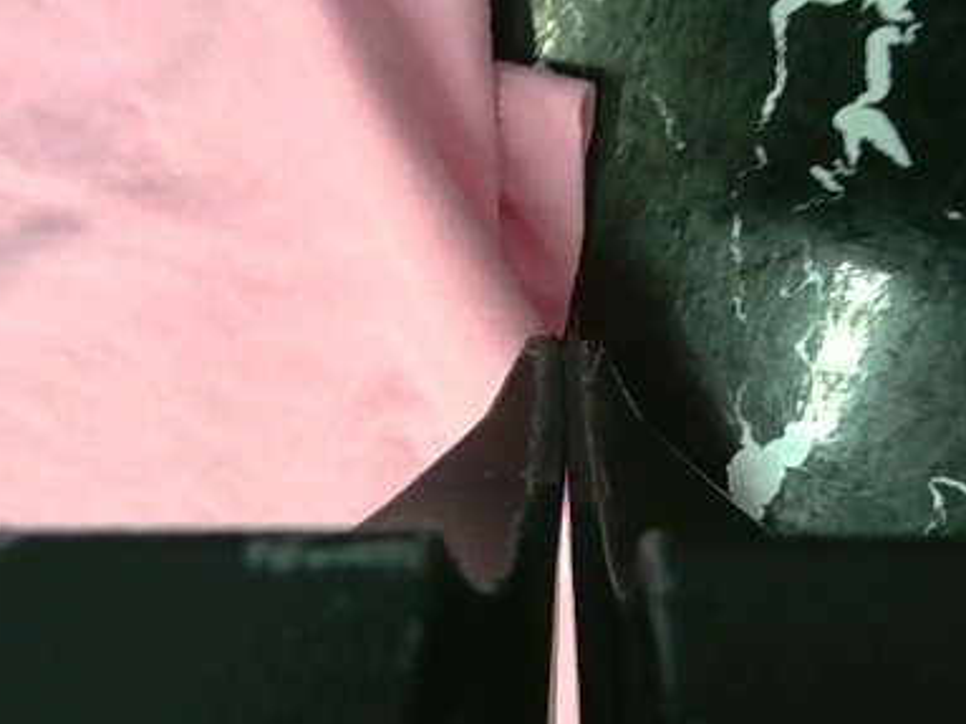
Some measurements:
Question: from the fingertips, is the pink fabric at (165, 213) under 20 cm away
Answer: yes

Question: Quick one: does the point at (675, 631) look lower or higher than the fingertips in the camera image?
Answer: lower

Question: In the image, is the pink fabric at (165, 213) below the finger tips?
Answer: no

